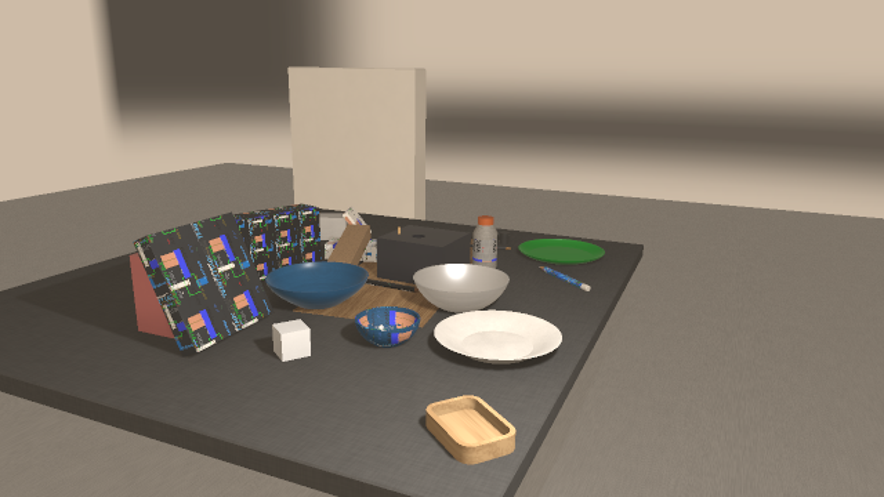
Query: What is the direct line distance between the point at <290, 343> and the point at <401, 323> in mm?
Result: Around 167 millimeters
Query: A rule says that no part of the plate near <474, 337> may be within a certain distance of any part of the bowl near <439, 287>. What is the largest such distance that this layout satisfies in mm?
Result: Around 16 millimeters
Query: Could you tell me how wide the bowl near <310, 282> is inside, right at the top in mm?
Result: Around 158 millimeters
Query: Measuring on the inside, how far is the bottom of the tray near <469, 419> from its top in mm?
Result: Around 14 millimeters
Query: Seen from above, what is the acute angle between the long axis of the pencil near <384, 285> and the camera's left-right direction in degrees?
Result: Around 26°
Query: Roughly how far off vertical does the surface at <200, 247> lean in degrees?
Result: Around 24°
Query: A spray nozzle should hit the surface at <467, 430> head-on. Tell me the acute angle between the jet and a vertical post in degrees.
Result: Around 0°
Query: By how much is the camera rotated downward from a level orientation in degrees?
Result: Around 15°
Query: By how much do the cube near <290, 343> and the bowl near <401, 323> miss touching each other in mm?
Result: Around 65 millimeters
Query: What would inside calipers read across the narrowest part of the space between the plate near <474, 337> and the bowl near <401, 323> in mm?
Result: Around 22 millimeters
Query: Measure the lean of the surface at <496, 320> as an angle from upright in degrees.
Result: Around 63°
